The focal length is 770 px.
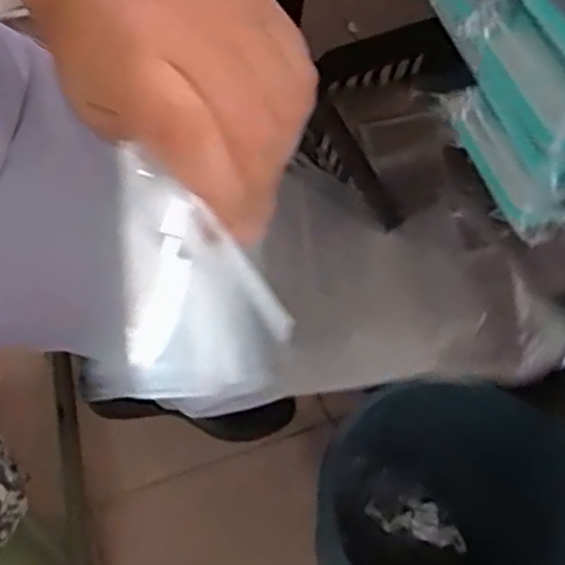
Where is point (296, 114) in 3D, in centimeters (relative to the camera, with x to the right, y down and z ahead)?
(0.4, -5.2, 23.5)

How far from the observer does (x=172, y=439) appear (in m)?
0.881

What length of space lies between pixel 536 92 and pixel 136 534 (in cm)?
70.4

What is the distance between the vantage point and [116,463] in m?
0.849

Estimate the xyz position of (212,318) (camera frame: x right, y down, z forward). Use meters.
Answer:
(-0.021, 0.010, 0.222)

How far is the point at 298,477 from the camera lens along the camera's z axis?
2.989 ft

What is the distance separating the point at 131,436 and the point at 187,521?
0.110m

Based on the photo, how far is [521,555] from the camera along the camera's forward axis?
33.19 inches

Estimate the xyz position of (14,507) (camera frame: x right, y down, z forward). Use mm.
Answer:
(-145, 121, 412)

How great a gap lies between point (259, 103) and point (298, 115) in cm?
1.7

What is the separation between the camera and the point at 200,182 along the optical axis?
0.217 m

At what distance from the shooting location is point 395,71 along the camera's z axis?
90.7 cm

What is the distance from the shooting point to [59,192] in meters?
0.389

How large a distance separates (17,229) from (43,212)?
0.055ft

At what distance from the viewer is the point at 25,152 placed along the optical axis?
1.254ft

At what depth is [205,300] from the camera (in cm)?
22.1

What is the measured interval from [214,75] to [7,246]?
214 millimetres

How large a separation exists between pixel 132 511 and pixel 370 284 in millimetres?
556
